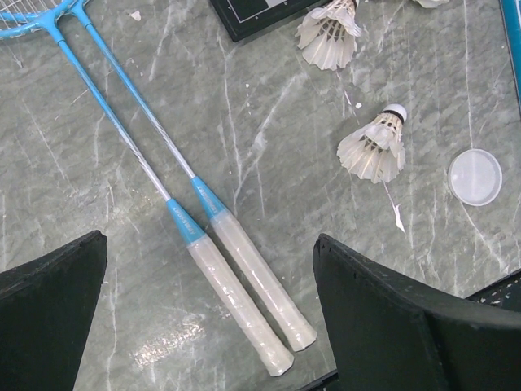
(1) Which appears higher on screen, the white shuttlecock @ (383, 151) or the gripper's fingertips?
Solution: The white shuttlecock @ (383, 151) is higher in the picture.
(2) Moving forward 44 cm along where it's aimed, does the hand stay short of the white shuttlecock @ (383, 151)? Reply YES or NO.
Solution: NO
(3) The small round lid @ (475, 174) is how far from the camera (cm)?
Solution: Looks like 41.0 cm.
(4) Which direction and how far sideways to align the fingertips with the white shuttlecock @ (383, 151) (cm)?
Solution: About 16.8 cm right, I think.
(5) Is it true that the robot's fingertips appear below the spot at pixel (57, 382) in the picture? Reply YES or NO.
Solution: NO.
